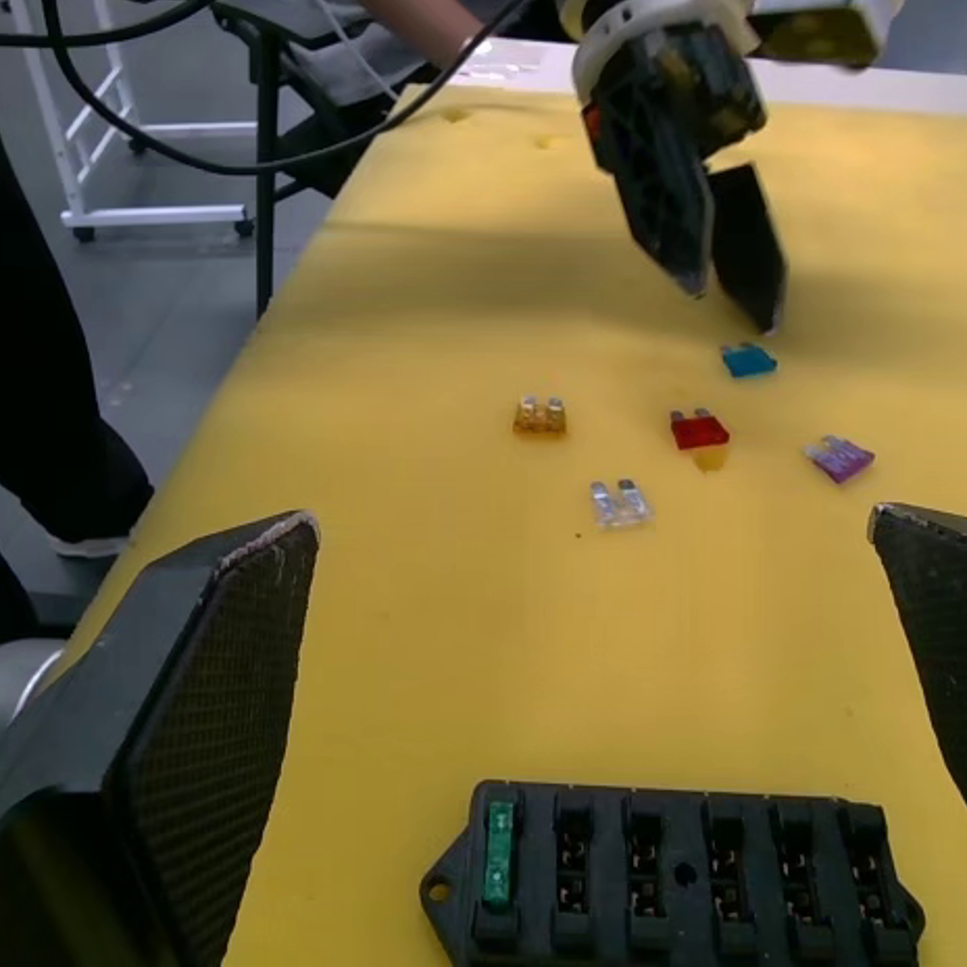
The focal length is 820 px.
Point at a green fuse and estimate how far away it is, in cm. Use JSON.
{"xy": [501, 851], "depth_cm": 17.7}
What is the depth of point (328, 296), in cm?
35.2
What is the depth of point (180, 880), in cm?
6.3
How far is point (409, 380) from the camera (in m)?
0.314
